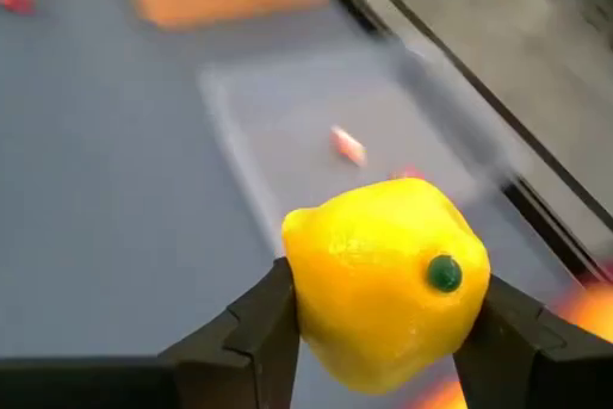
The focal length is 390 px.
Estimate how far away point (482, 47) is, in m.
2.006
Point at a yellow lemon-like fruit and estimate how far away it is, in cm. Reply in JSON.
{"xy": [383, 280], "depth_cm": 8.0}
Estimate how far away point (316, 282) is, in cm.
8.5
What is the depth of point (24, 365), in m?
0.035
